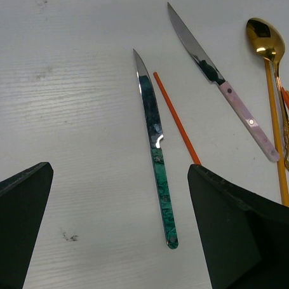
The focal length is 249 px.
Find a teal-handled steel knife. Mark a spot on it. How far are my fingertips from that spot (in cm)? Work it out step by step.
Where the fingertips would meet: pixel (119, 168), depth ≈ 14.9 cm
Teal-handled steel knife: pixel (158, 168), depth ≈ 28.4 cm
Forward = object depth − fingertip depth = 28.4 − 14.9 = 13.5 cm
Right of the fingertips ≈ 3.9 cm
Down from the fingertips ≈ 1.5 cm
Distance = √(forward² + right² + down²) = √(13.5² + 3.9² + 1.5²) = 14.1 cm
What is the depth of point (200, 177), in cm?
12.8
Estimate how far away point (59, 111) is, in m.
0.283
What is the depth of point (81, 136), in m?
0.283
